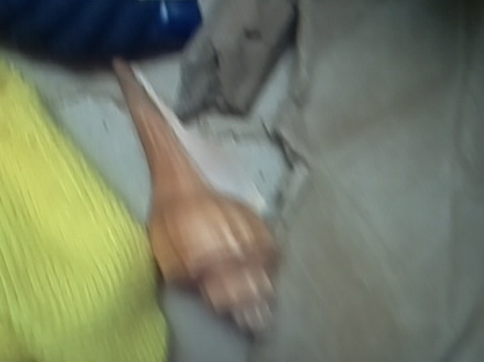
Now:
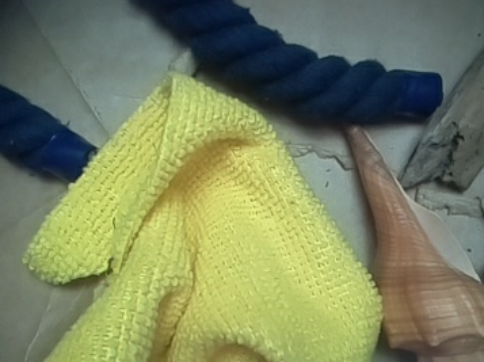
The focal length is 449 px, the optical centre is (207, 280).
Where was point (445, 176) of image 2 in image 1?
[219, 100]
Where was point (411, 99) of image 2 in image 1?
[166, 24]
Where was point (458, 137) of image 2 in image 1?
[217, 56]
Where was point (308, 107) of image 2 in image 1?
[59, 46]
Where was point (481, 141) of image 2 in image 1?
[244, 58]
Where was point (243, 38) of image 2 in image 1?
out of view
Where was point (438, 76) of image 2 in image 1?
out of view
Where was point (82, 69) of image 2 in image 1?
out of view
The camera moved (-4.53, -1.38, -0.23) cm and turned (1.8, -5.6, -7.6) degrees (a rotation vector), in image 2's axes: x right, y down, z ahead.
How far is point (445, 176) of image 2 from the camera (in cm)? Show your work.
Same point in image 1: (219, 100)
Lens distortion: too large to triangulate
Depth by eye ≈ 12.2 cm
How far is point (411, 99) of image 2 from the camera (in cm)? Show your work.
Same point in image 1: (166, 24)
Lens distortion: too large to triangulate
Depth by eye ≈ 11.8 cm
